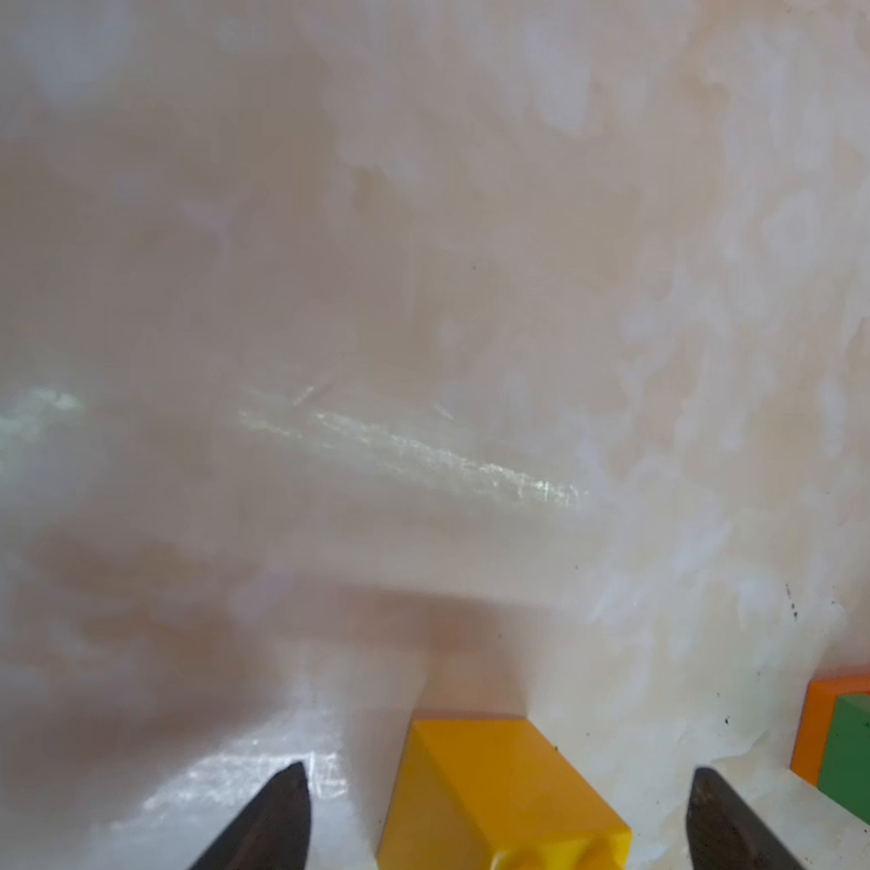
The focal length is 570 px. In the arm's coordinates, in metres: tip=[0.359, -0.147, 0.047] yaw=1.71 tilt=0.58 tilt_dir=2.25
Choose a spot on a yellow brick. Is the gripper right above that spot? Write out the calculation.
Yellow brick: pixel (506, 842)
Spot straight below the gripper: (421, 690)
Offset right in the image ≈ 0.002 m
Offset up in the image ≈ -0.010 m
Image right, in the arm's axes = (cos(yaw), sin(yaw)) = (cos(1.71), sin(1.71)) = (-0.139, 0.990)
Image up, in the arm's axes = (-sin(yaw), cos(yaw)) = (-0.990, -0.139)
Move = offset right * image right + offset up * image up = 0.002 * (-0.139, 0.990) + (-0.010) * (-0.990, -0.139) = (0.010, 0.003) m
Target = tip + move = (0.359, -0.147) + (0.010, 0.003) = (0.369, -0.144) m
Distance to move = sqrt(0.010^2 + 0.003^2) = 0.010 m
Lined up (within 0.02 m)? 0.010 < 0.02, so yes
